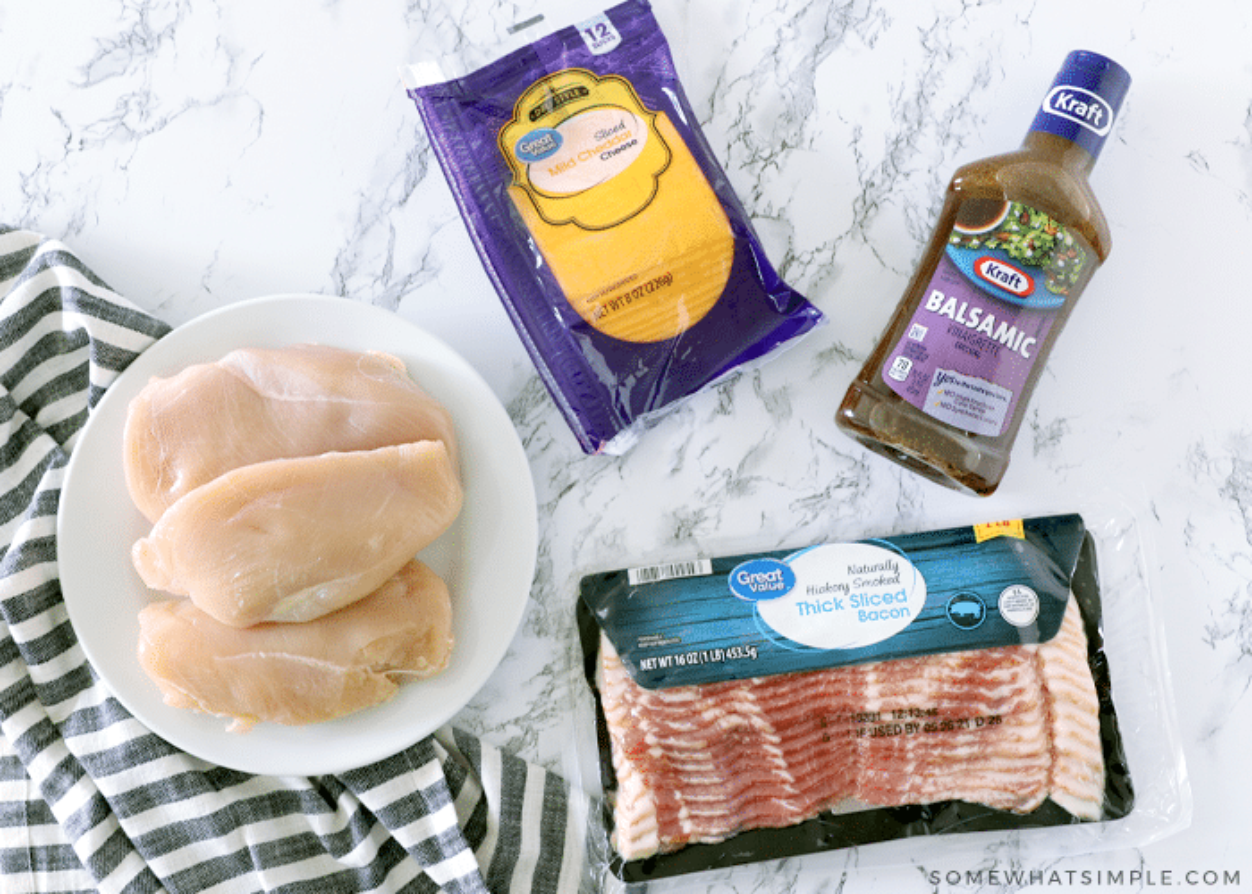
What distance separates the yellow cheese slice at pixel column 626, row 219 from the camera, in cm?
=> The depth is 61.0 centimeters.
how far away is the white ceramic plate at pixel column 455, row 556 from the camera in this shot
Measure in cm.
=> Close to 60.9 centimeters.
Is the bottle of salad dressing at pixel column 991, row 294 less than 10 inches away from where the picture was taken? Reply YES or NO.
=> NO
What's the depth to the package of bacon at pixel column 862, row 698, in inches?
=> About 24.1 inches from the camera.
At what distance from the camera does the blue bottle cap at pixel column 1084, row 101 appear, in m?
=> Approximately 0.565 meters.
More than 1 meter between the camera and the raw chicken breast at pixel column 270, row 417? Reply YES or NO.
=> NO
